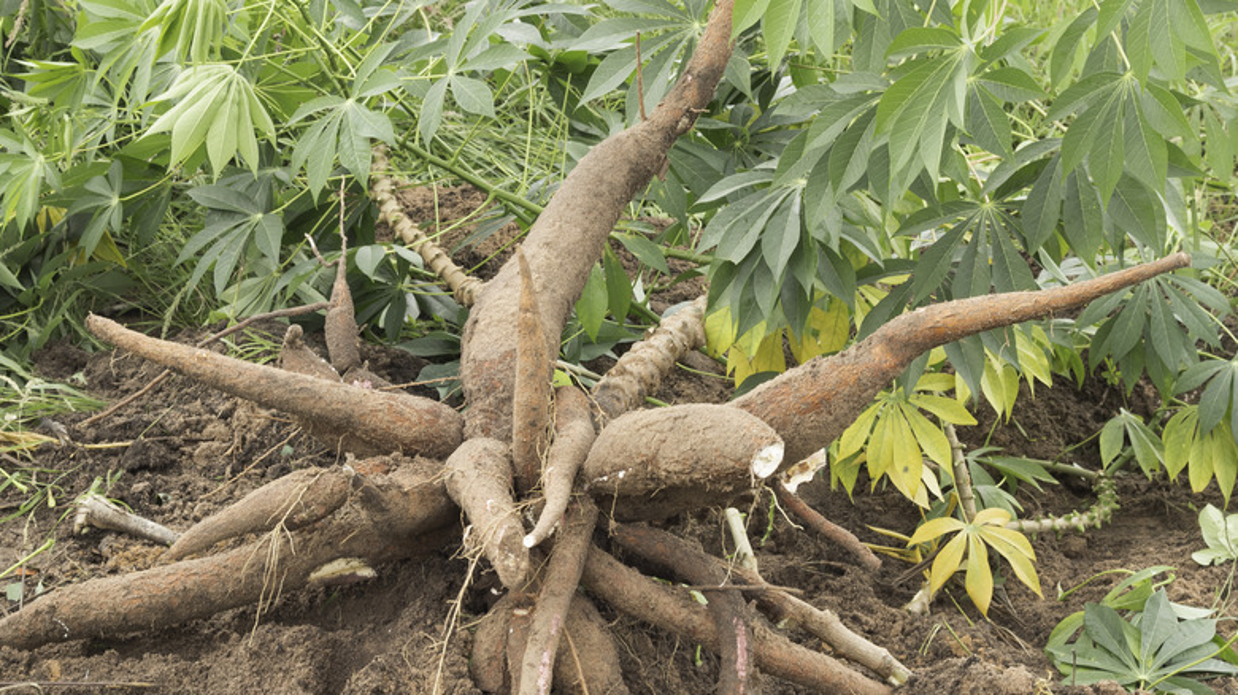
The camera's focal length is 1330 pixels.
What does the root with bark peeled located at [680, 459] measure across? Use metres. Approx. 0.09 metres.
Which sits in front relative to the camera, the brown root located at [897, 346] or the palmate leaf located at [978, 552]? The brown root.
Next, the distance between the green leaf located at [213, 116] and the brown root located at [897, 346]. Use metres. Approx. 0.77 metres.
